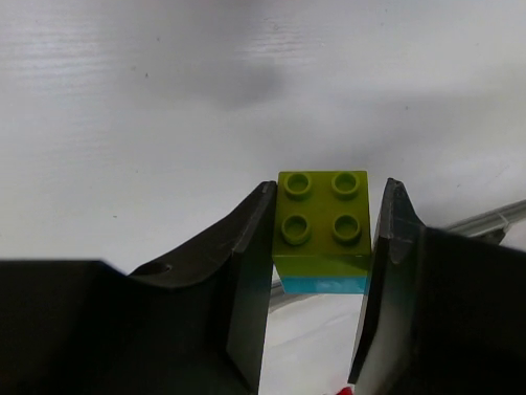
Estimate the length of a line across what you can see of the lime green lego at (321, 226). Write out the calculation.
Real size ≈ 3.5 cm
Edges: (321, 172), (322, 276)
Size in the image = sqrt((322 - 321)^2 + (276 - 172)^2) = 104 px
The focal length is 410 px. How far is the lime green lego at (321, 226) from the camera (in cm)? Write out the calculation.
Distance = focal length * real size / size in the image = 410 * 3.5 / 104 = 13.8 cm
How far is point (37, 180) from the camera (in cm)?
21.9
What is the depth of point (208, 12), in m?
0.205
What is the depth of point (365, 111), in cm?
30.9
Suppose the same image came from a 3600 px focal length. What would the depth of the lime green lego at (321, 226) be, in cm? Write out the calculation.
Distance = focal length * real size / size in the image = 3600 * 3.5 / 104 = 121.2 cm
